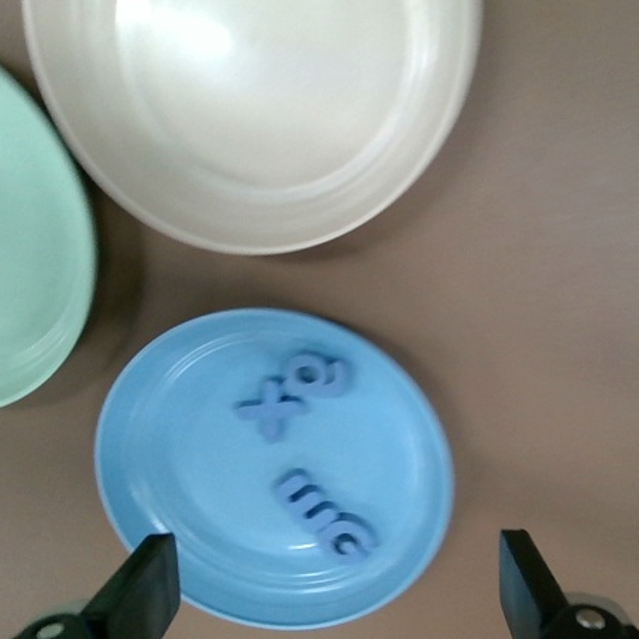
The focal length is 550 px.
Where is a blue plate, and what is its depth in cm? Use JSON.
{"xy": [164, 425], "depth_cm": 30.6}
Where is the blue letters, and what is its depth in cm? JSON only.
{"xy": [294, 394], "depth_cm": 30.0}
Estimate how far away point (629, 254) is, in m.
0.27
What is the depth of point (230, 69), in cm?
25.6
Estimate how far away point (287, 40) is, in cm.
25.1
